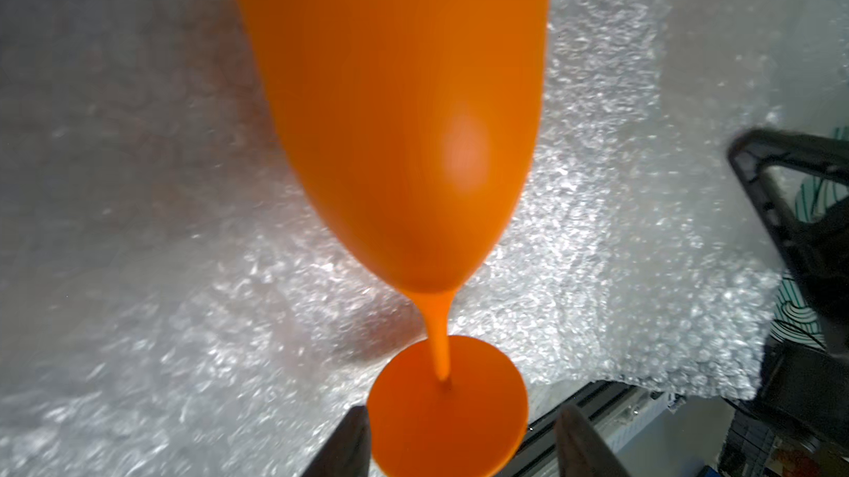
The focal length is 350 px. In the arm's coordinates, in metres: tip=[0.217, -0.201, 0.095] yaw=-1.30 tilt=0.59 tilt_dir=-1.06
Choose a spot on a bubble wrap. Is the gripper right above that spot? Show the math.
Bubble wrap: pixel (182, 331)
Where the gripper would land: (361, 280)
Error right in the picture ≈ -0.066 m
Error up in the picture ≈ 0.001 m
Picture right, in the arm's axes = (cos(yaw), sin(yaw)) = (cos(-1.30), sin(-1.30)) = (0.267, -0.964)
Picture up, in the arm's axes = (-sin(yaw), cos(yaw)) = (0.964, 0.267)
Move = error right × picture right + error up × picture up = -0.066 × (0.267, -0.964) + 0.001 × (0.964, 0.267) = (-0.017, 0.064) m
Goal = tip + move = (0.217, -0.201) + (-0.017, 0.064) = (0.200, -0.137) m
Length of the move = √((-0.017)² + 0.064²) = 0.066 m
Lined up (within 0.02 m)? 0.066 ≥ 0.02, so no
